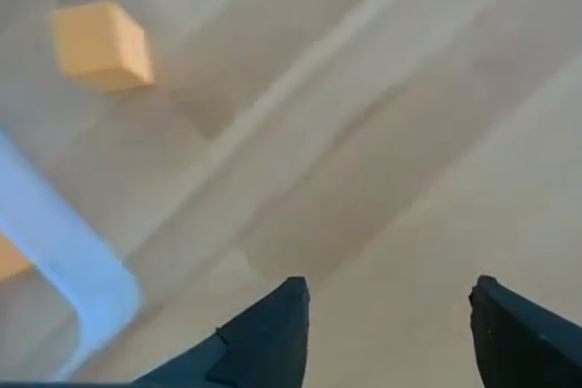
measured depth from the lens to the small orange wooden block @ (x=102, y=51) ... 20 cm
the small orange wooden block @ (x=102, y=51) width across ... 4 cm
